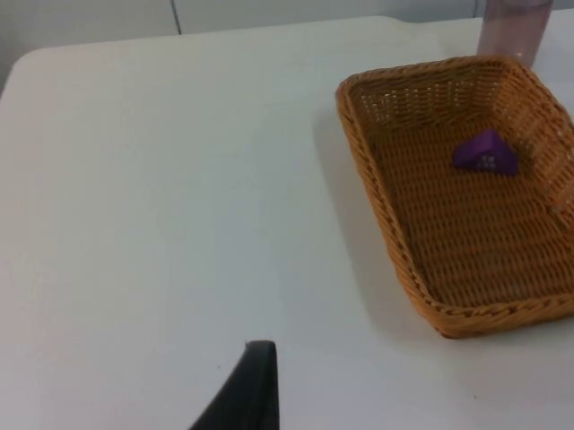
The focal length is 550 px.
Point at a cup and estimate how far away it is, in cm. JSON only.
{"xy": [514, 27], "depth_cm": 60.0}
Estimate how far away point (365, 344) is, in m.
0.441
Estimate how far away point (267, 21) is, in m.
0.768
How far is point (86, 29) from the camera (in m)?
0.761
